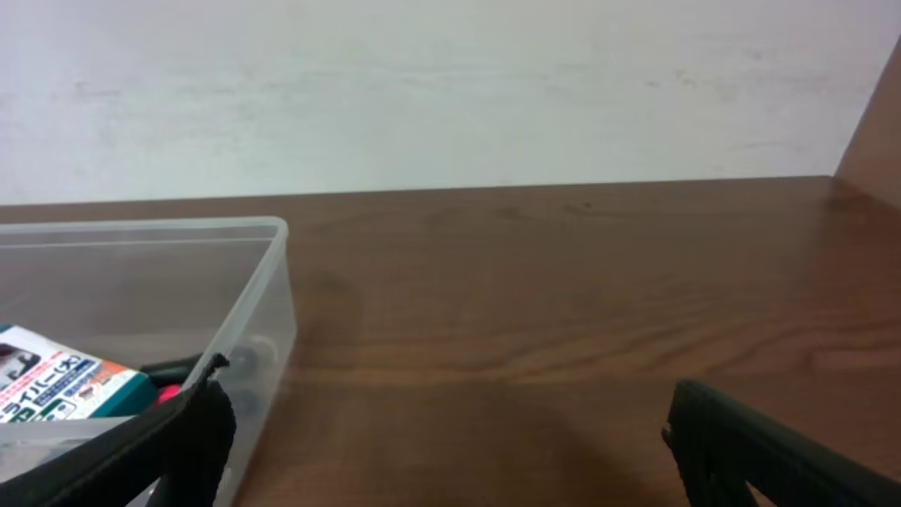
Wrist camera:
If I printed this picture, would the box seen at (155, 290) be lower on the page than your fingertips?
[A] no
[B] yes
A
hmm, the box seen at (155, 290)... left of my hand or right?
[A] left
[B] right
A
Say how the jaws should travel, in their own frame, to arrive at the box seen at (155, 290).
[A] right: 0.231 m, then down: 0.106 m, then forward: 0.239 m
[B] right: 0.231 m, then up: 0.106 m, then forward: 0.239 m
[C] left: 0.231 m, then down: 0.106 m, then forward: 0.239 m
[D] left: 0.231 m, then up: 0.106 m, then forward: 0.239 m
C
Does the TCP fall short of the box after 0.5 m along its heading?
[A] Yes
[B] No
B
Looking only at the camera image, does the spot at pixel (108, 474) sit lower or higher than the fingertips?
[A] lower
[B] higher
A
